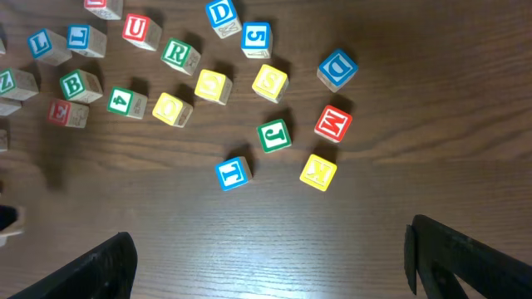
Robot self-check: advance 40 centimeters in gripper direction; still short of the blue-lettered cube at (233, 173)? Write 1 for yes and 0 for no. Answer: 0
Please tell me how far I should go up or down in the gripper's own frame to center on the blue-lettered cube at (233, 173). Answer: Move 7.6 centimeters down.
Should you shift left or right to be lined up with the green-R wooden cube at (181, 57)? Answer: Left, I think.
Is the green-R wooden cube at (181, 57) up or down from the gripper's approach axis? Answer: Move the gripper up.
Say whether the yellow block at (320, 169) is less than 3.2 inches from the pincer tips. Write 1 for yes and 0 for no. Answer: 0
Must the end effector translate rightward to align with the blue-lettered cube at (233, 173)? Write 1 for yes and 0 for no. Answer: 0
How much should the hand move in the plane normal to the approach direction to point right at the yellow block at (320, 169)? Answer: Go 5.8 centimeters right and 6.6 centimeters down.
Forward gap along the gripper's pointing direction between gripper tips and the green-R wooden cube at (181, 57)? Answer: Something like 25.0 centimeters.
